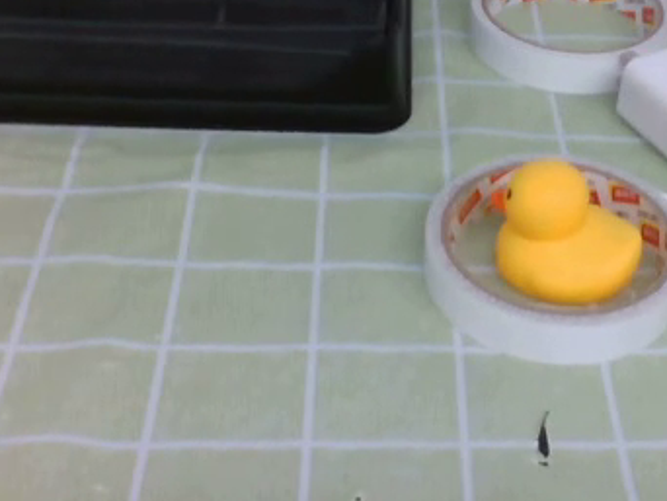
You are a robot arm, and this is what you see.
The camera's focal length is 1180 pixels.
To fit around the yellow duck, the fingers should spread 0.048 metres.
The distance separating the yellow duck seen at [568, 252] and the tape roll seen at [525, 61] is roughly 0.137 metres.
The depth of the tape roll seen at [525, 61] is 0.518 metres.
